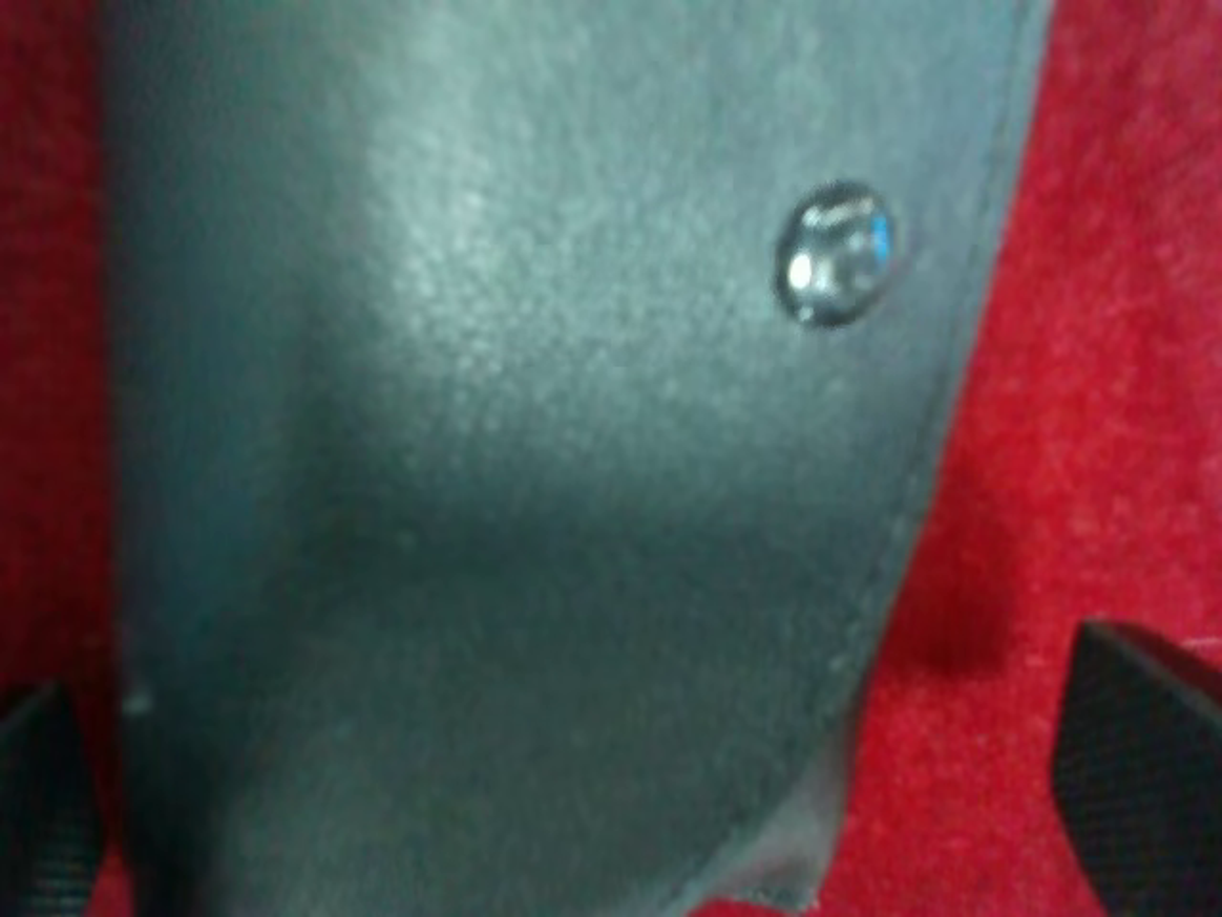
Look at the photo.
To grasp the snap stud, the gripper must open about 1.0 centimetres.
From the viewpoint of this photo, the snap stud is 8.1 centimetres away.
